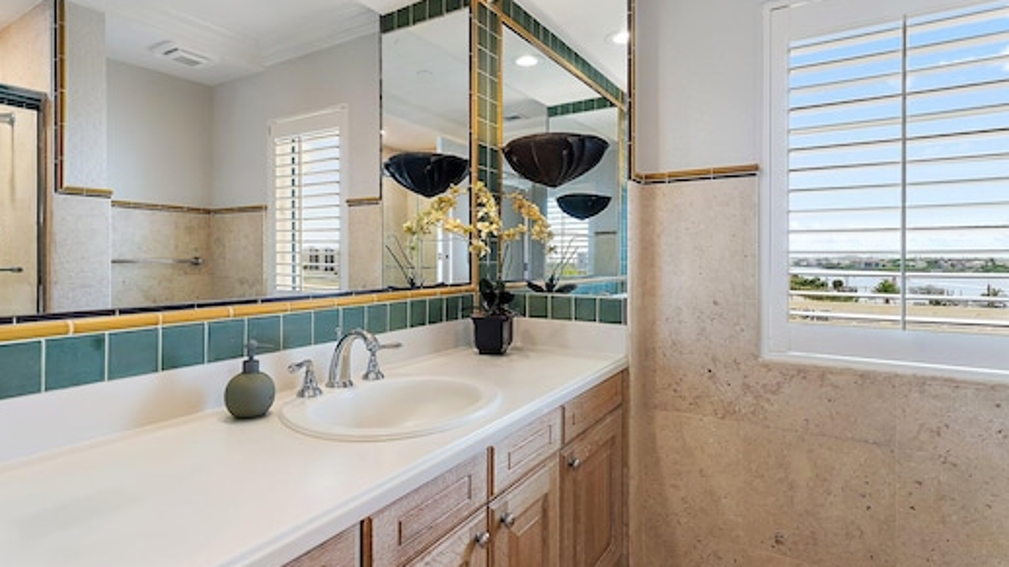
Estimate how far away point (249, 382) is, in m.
1.143
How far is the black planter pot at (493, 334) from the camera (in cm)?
185.8
